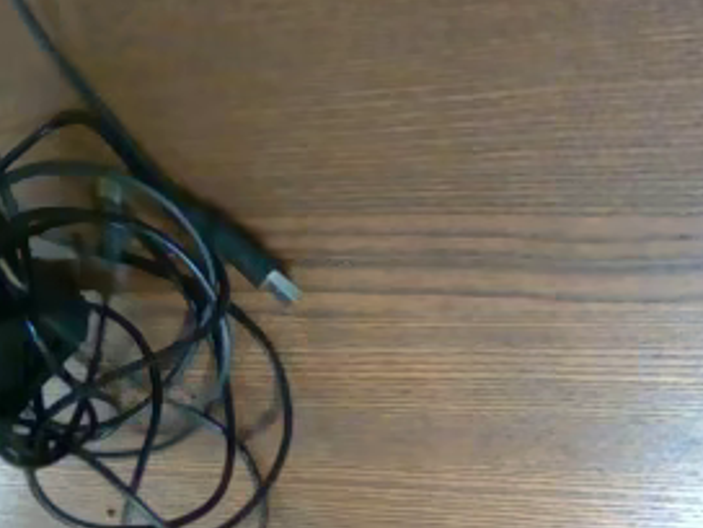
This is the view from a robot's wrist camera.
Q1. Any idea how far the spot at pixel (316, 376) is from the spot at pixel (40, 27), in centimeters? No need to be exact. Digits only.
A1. 16

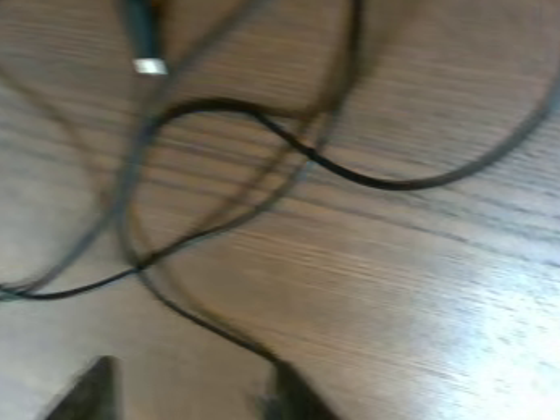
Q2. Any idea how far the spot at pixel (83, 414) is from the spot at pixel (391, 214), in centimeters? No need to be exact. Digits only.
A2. 17

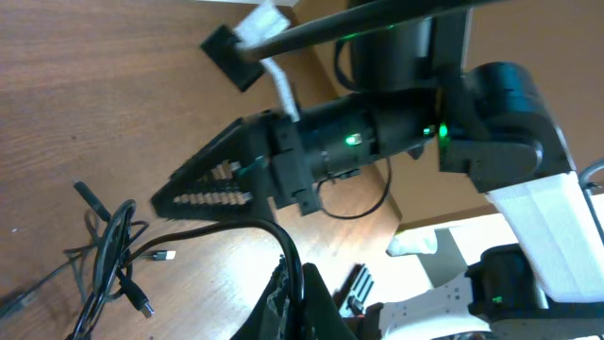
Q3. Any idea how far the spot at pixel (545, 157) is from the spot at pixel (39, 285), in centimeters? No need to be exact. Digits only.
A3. 50

